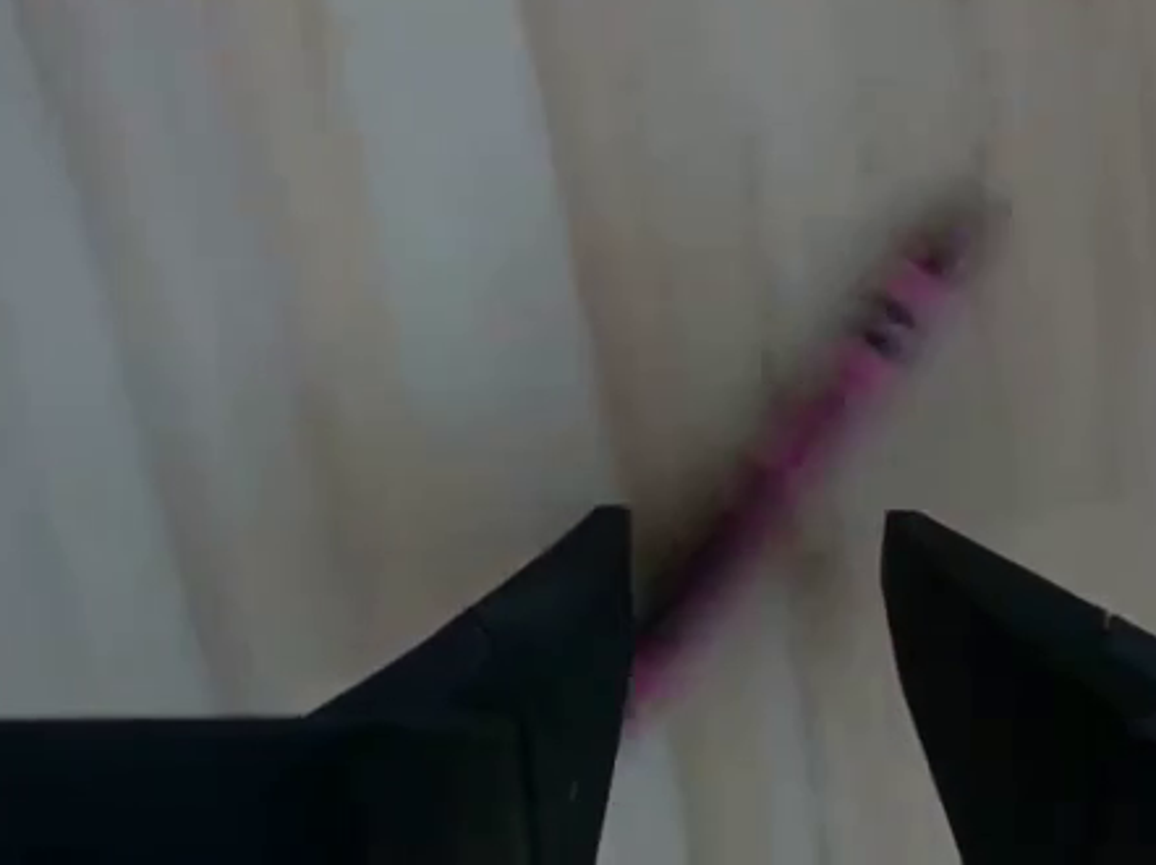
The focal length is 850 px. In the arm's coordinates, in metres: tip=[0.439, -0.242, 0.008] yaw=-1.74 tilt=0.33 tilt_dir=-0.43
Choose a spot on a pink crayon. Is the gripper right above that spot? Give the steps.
Pink crayon: at (814, 442)
Spot straight below the gripper: (761, 536)
Gap right in the picture ≈ 0.007 m
Gap up in the picture ≈ 0.013 m
Picture right, in the arm's axes = (cos(yaw), sin(yaw)) = (cos(-1.74), sin(-1.74)) = (-0.168, -0.986)
Picture up, in the arm's axes = (-sin(yaw), cos(yaw)) = (0.986, -0.168)
Move = gap right × picture right + gap up × picture up = 0.007 × (-0.168, -0.986) + 0.013 × (0.986, -0.168) = (0.012, -0.009) m
Goal = tip + move = (0.439, -0.242) + (0.012, -0.009) = (0.451, -0.251) m
Length of the move = √(0.012² + (-0.009)²) = 0.015 m
Lined up (within 0.02 m)? 0.015 < 0.02, so yes
